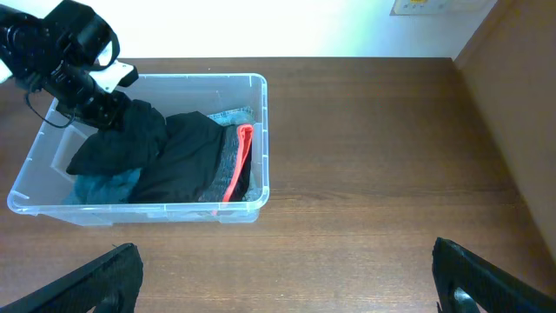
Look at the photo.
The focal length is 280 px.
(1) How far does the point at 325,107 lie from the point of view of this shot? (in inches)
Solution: That's 27.5 inches.
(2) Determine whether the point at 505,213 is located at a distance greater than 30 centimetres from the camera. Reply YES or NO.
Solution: YES
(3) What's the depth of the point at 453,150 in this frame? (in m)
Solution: Close to 0.646 metres.
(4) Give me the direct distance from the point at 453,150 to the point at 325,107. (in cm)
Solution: approx 31.3 centimetres
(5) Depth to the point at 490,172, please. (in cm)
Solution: About 62.0 centimetres from the camera.
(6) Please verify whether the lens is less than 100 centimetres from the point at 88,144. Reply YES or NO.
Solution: YES
